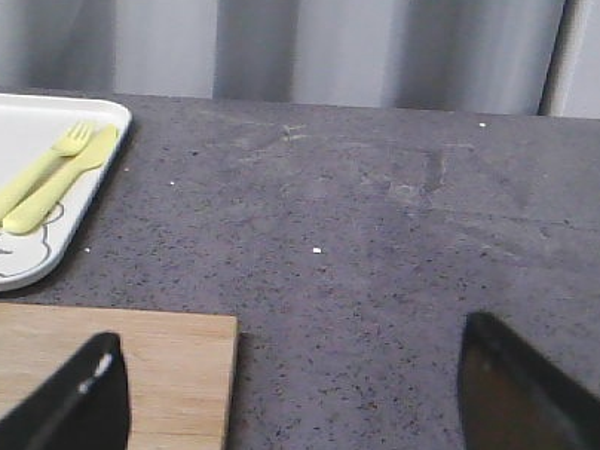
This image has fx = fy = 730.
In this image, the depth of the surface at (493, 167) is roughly 62 centimetres.
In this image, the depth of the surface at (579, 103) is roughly 71 centimetres.
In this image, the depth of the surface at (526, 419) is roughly 9 centimetres.
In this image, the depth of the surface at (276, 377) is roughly 40 centimetres.
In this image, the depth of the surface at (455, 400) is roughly 40 centimetres.
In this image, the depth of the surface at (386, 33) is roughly 68 centimetres.
